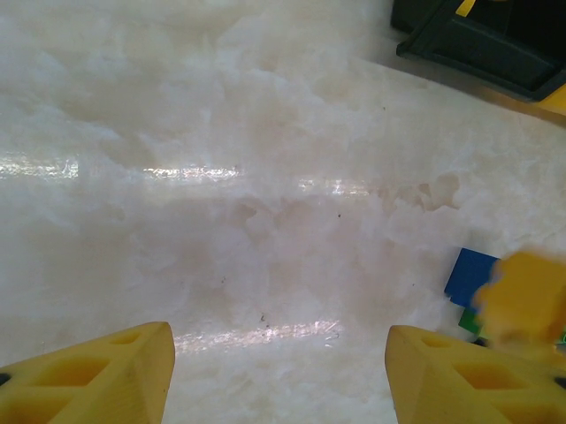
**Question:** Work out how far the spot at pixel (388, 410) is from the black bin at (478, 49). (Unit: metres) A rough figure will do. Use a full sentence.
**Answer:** The distance from the spot at pixel (388, 410) to the black bin at (478, 49) is 0.26 m.

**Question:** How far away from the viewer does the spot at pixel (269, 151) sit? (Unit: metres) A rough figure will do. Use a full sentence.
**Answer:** From where the picture was taken, the spot at pixel (269, 151) is about 0.20 m away.

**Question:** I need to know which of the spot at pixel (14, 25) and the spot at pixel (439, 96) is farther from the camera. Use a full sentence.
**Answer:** Checking the spot at pixel (14, 25) against the spot at pixel (439, 96), the farther from the camera turns out to be the spot at pixel (439, 96).

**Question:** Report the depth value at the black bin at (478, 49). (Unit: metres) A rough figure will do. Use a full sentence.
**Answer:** The distance from the camera to the black bin at (478, 49) is 0.19 m.

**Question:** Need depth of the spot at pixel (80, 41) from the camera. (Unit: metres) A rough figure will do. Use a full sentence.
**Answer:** Measured from the camera, the spot at pixel (80, 41) is 0.15 m away.

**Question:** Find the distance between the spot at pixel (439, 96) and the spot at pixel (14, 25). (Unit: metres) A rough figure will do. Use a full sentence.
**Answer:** The spot at pixel (14, 25) lies at a distance from the spot at pixel (439, 96) of about 0.24 m.

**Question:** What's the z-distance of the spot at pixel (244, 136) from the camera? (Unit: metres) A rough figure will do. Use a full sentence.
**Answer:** The distance between the lens and the spot at pixel (244, 136) is 0.19 m.

